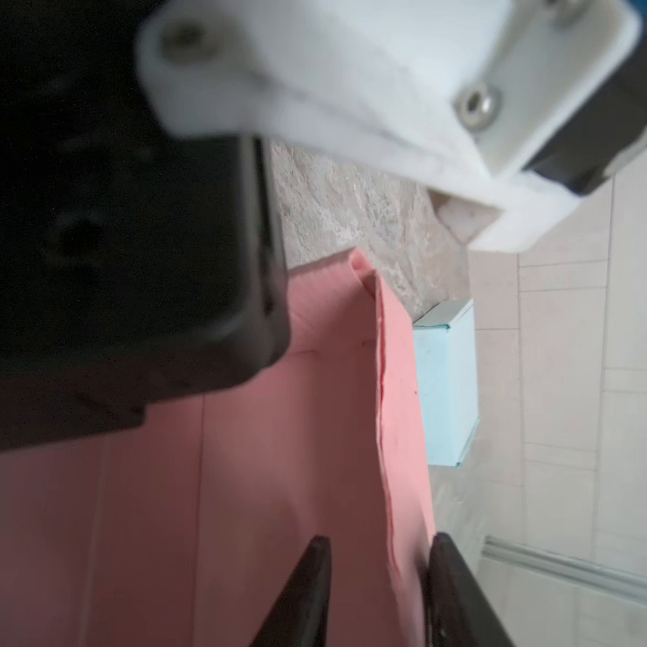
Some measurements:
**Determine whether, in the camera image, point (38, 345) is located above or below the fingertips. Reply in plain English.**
Point (38, 345) appears above the fingertips in the camera image.

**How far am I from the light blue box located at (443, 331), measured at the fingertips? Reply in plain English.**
Something like 28.2 centimetres.

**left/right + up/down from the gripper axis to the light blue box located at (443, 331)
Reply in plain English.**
Go 7.4 centimetres right and 6.0 centimetres down.

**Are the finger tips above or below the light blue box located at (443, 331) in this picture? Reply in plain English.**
In the picture, the finger tips are below the light blue box located at (443, 331).

